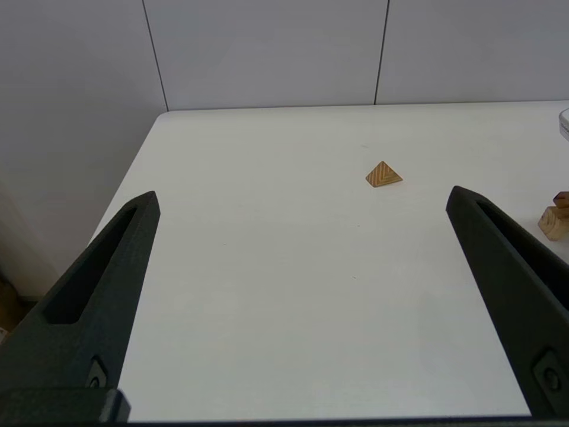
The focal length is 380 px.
Is distance camera to point [309, 121] smaller than 100cm? True or false? true
For this image, is the camera closer to point [528, 65] or not, when compared with point [335, 155]? True or false? false
Given point [396, 353] and point [277, 162], return the one farther from the camera. Point [277, 162] is farther.
Camera distance of point [235, 287]? It's roughly 40.4cm from the lens.
Compute the depth of point [112, 314] in camera coordinates. About 8.0cm.
Judging from the image, how far is point [396, 353] from point [309, 121]? approx 44.9cm
